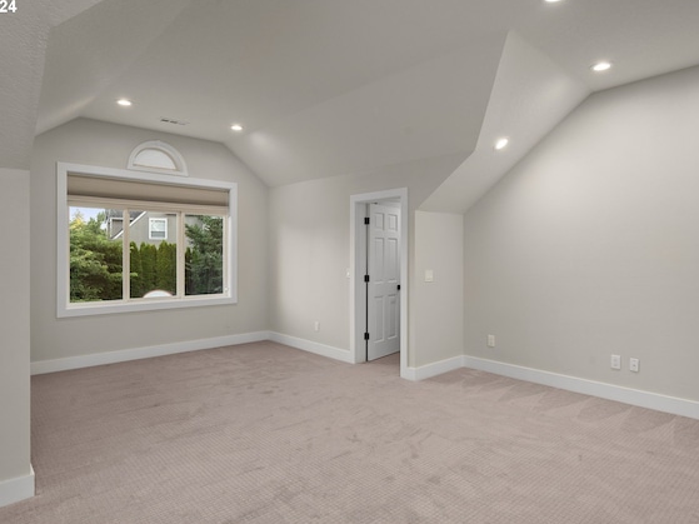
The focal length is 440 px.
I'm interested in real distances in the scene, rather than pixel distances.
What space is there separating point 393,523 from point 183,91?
13.0 feet

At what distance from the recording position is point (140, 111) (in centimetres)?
484

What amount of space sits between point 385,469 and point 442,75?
2947 millimetres

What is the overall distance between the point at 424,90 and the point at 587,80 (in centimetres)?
144

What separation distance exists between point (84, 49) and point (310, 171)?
3.50m

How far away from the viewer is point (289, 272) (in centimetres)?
640

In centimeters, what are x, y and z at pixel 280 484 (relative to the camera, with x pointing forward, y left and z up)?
(257, 40, -131)

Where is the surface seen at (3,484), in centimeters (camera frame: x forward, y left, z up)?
(238, 185, -119)

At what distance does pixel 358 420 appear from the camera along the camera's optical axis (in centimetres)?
352

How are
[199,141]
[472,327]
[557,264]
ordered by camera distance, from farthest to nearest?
[199,141]
[472,327]
[557,264]

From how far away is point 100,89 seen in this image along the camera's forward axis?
11.6 ft

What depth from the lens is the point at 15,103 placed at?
1996 millimetres

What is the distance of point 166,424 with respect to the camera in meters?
3.50

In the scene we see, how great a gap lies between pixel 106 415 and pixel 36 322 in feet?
6.36

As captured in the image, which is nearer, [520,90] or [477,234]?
[520,90]

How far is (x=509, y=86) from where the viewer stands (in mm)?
3488

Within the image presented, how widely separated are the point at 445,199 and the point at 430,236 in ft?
1.43

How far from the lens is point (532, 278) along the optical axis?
4523 mm

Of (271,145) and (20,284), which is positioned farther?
(271,145)

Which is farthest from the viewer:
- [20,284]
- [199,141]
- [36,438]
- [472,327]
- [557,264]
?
[199,141]

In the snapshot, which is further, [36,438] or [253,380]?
[253,380]

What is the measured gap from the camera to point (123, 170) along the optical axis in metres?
5.43

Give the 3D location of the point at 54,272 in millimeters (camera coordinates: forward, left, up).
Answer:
(4999, 3325, -114)
